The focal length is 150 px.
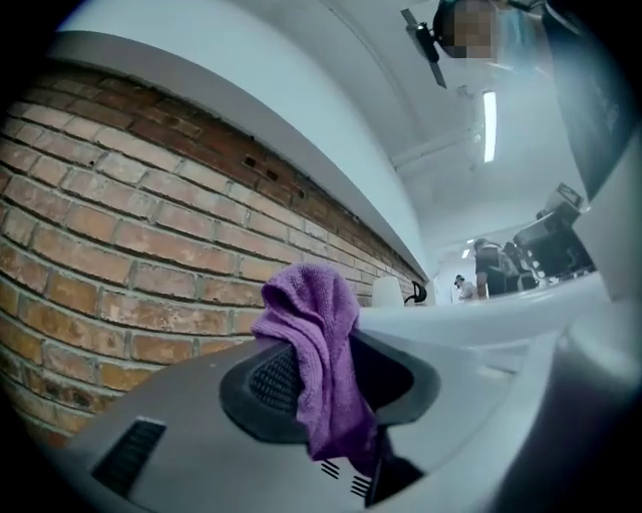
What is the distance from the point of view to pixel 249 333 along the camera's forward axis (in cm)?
27.8

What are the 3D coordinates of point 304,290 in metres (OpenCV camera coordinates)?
(-0.012, 0.022, 0.093)

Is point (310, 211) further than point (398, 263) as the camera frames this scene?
No

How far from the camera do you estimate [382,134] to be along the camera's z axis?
162.0 centimetres

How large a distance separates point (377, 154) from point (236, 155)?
4.087ft

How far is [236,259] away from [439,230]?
11.511 feet

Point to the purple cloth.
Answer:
(320,377)

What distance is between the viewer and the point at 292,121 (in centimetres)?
31.8

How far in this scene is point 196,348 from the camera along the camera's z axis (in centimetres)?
19.5

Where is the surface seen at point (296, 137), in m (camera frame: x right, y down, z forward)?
(-0.072, -0.322, 0.349)

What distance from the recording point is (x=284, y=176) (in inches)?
17.86

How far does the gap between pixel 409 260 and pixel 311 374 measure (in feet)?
4.987

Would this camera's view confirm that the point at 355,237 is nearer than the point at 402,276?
Yes

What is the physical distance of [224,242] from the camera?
0.284 meters

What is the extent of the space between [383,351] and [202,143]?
0.499 metres

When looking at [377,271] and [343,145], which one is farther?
[377,271]

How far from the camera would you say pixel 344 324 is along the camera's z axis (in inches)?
3.74

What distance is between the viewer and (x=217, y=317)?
0.792 feet
